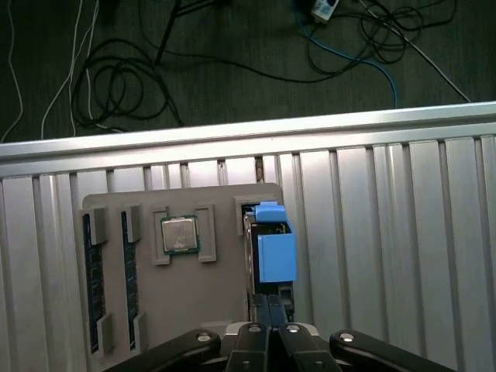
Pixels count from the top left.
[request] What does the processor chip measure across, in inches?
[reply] 1.3in
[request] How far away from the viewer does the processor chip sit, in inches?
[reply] 12.0in
